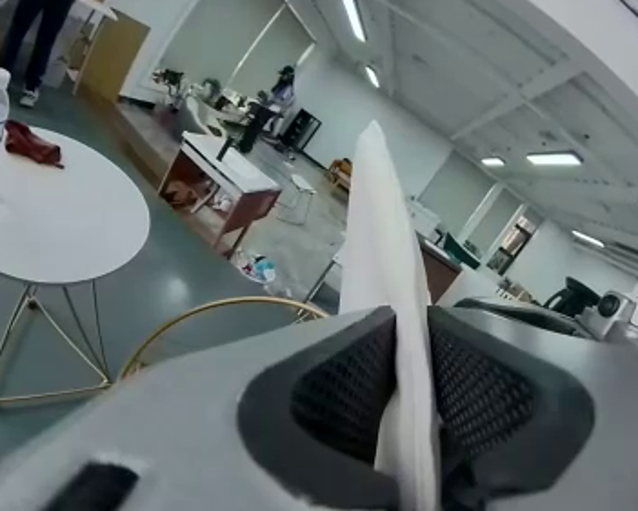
1. The spot at x=159, y=273 or the spot at x=253, y=180: which one is nearer the camera?
the spot at x=159, y=273
2. How far away does the spot at x=504, y=28 sit from the point where this was shot?
1.37 m
3. What distance separates the spot at x=253, y=180 from the spot at x=515, y=70?
2.65 m
4. Find the distance between the spot at x=251, y=315 and the spot at x=504, y=28.
2.83 m
5. Tell me how far into the scene the spot at x=175, y=251 sits, measured from the camera.
1.63 m
6. Along the viewing direction, how far away is the spot at x=251, y=315?
1.61 m
